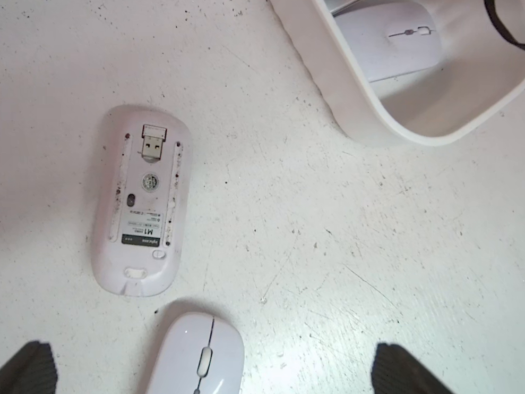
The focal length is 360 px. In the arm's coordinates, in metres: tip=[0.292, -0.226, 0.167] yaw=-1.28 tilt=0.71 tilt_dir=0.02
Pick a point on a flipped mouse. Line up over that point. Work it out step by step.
Flipped mouse: pixel (142, 200)
Spot straight below the gripper: (174, 291)
Offset right in the image ~ -0.024 m
Offset up in the image ~ 0.054 m
Image right, in the arm's axes = (cos(yaw), sin(yaw)) = (cos(-1.28), sin(-1.28)) = (0.287, -0.958)
Image up, in the arm's axes = (-sin(yaw), cos(yaw)) = (0.958, 0.287)
Move = offset right * image right + offset up * image up = -0.024 * (0.287, -0.958) + 0.054 * (0.958, 0.287) = (0.045, 0.038) m
New position = tip + move = (0.292, -0.226) + (0.045, 0.038) = (0.337, -0.188) m
Distance to move = sqrt(0.045**2 + 0.038**2) = 0.059 m
Lined up before moving (within 0.02 m)? 0.059 >= 0.02, so no
